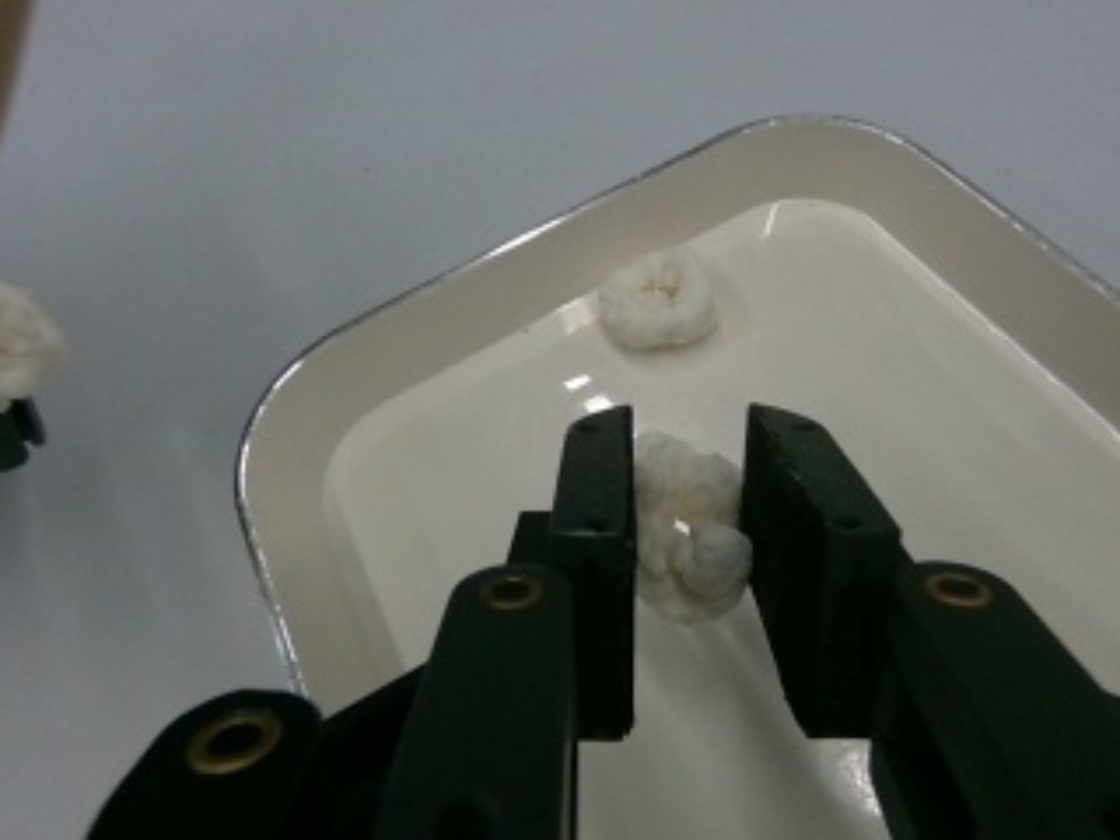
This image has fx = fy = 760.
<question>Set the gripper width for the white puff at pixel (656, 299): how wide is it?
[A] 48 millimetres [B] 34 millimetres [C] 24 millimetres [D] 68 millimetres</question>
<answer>[C] 24 millimetres</answer>
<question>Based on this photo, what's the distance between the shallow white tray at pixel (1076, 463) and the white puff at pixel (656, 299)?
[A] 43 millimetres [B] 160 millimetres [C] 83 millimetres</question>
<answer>[C] 83 millimetres</answer>
